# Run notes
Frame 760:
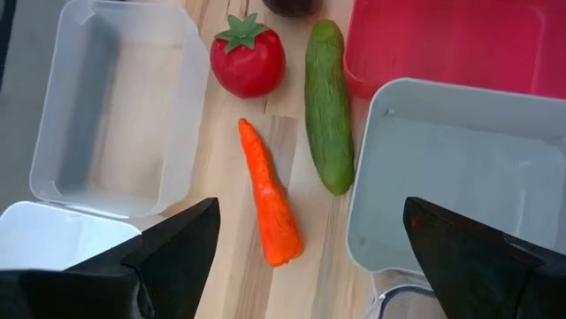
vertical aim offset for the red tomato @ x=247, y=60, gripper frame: up: 54 mm
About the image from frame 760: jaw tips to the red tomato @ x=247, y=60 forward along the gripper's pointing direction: 157 mm
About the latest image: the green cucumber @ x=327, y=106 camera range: 247 mm
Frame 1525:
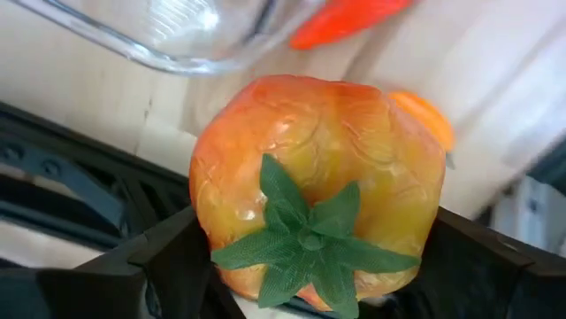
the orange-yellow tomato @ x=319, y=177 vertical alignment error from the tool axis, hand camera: up: 28 mm
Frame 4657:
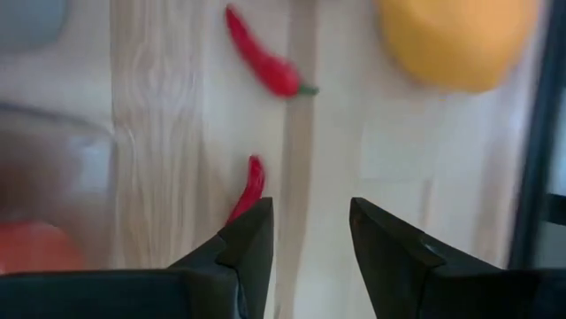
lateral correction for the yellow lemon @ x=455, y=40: right
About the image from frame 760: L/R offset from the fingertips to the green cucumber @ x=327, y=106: right: 25 mm
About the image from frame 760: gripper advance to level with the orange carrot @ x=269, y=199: 137 mm
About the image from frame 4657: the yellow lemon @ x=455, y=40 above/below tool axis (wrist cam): up: 62 mm
